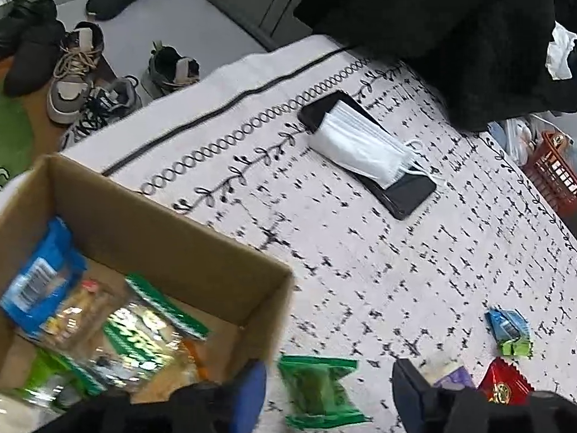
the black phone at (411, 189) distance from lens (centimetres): 42.5
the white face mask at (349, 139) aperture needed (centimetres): 5.0
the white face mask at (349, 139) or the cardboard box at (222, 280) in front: cardboard box
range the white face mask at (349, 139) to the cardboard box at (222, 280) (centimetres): 20.4
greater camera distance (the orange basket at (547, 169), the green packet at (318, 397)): orange basket
